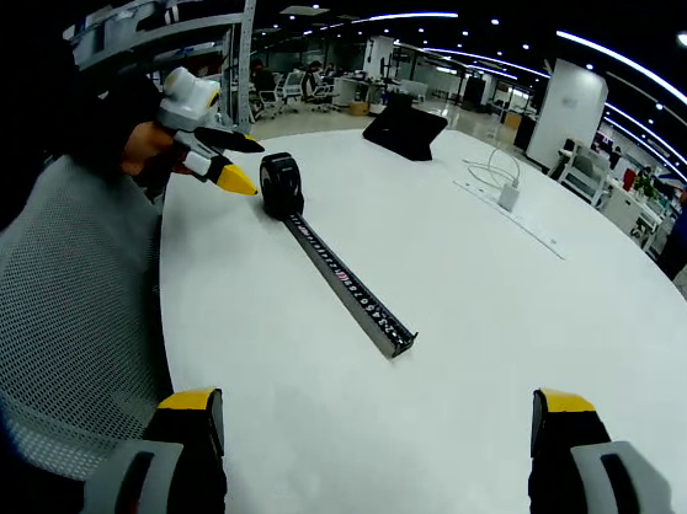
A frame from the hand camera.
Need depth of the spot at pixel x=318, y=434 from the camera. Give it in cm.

16.5 cm.

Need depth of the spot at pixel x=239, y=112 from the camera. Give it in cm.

96.2 cm.

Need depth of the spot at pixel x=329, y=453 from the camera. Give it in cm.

15.4 cm.

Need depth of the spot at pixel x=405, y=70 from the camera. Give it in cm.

502.7 cm.

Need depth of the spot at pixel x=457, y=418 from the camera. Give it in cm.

17.4 cm.

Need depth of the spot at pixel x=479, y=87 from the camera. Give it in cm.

486.2 cm.

